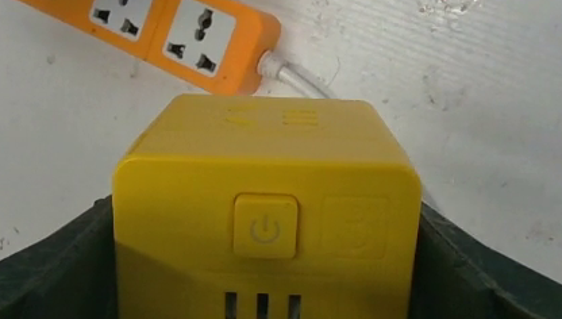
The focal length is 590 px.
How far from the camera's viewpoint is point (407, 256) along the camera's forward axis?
0.111m

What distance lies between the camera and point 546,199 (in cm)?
29.5

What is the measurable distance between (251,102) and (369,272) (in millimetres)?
62

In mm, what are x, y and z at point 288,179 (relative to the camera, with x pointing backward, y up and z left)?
(-107, -3, -1)

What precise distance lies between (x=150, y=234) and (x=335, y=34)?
0.742 ft

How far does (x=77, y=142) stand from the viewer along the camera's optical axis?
36.9 centimetres

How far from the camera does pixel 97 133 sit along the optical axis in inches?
14.35

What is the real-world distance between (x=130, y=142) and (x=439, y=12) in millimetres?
195

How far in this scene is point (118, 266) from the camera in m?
0.113

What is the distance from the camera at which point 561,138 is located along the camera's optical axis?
289 millimetres

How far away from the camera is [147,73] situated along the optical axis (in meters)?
0.349

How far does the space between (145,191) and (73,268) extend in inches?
0.74

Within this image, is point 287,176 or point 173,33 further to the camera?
point 173,33

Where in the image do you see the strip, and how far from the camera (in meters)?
[139, 3], 0.312 meters

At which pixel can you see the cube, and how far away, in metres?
[268,253], 0.109 metres

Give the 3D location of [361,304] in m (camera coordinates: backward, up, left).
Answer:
(-0.112, -0.027, -0.015)

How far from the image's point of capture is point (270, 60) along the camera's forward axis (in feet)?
1.056

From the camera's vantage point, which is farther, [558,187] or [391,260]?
[558,187]

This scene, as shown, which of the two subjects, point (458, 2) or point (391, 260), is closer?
point (391, 260)
